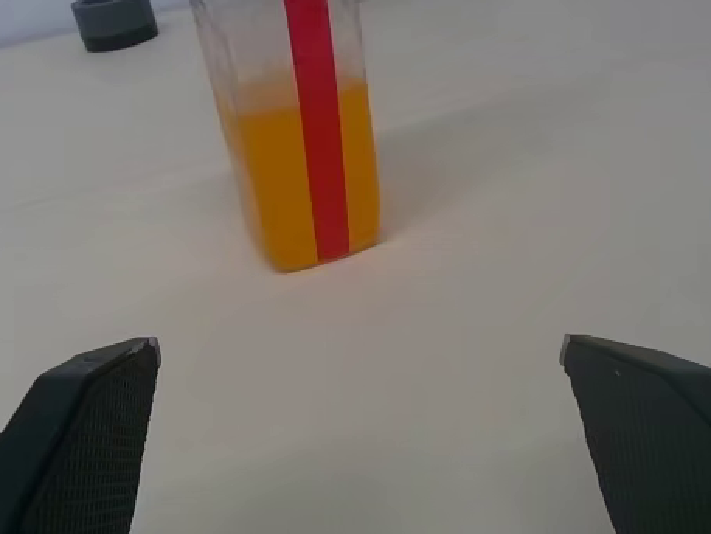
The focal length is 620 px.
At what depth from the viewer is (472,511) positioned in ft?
0.383

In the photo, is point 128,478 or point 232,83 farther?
point 232,83

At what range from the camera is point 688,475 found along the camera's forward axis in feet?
0.235

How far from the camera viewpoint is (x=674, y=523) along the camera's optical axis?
0.243ft

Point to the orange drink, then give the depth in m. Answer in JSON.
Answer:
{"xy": [281, 185], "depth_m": 0.189}

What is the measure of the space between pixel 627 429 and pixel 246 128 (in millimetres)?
132

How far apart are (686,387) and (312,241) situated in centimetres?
13.7

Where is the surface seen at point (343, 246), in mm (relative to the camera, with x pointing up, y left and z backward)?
(7, 4, -203)

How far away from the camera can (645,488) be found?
80 mm

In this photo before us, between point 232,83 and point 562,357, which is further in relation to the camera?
point 232,83

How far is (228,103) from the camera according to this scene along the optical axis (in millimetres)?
179

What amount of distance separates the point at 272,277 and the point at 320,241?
0.064 feet

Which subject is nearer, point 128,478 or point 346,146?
point 128,478

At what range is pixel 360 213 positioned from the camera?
7.90 inches

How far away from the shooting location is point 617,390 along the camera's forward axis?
8.8cm

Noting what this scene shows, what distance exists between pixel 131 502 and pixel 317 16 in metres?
0.135

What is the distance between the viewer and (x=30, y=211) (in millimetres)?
256

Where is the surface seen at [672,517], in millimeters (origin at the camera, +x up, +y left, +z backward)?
(-30, -38, -74)
